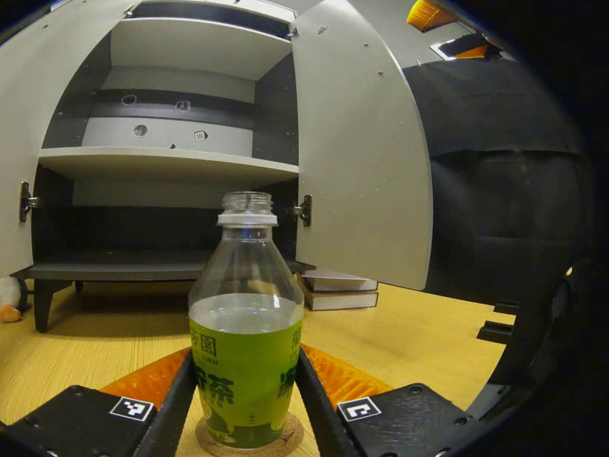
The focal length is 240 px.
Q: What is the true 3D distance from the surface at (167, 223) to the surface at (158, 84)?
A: ~18.0 in
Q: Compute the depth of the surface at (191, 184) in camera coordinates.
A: ~19.7 in
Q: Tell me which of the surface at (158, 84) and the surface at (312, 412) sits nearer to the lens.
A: the surface at (312, 412)
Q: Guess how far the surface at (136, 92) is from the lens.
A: ~16.4 in
